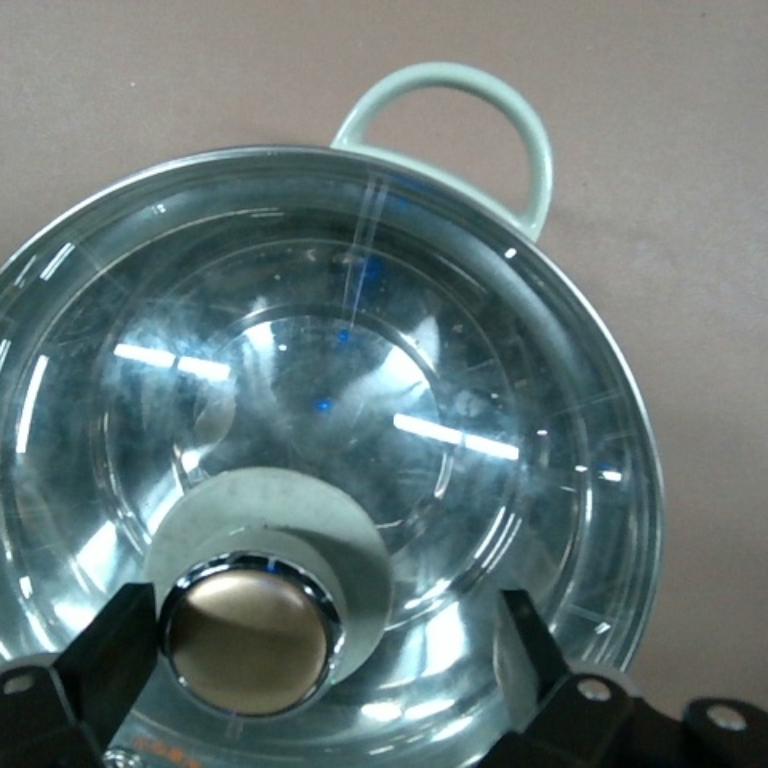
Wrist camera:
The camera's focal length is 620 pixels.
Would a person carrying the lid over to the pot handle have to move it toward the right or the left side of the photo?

Right

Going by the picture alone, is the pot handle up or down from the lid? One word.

Up

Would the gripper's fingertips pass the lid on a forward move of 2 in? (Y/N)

N

